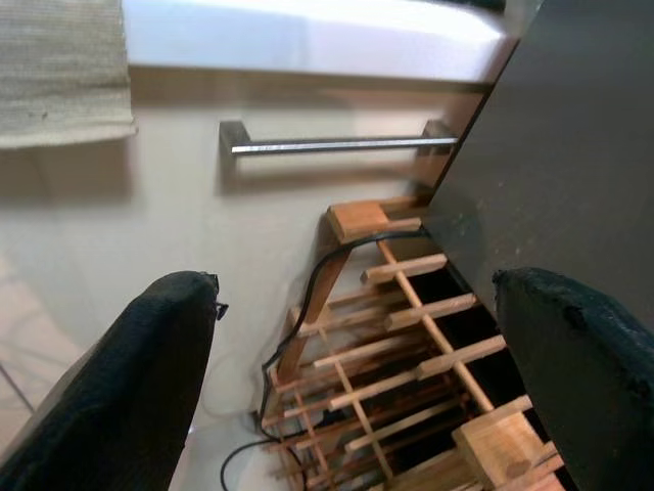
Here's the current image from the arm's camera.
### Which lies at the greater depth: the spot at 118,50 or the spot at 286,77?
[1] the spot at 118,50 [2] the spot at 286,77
[2]

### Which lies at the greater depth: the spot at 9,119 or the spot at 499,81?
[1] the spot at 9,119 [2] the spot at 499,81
[2]

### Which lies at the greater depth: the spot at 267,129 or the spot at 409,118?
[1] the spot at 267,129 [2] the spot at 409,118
[2]

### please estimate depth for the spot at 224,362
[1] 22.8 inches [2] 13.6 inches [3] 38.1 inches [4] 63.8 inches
[1]

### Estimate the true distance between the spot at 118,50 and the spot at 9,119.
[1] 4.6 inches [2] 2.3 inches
[2]

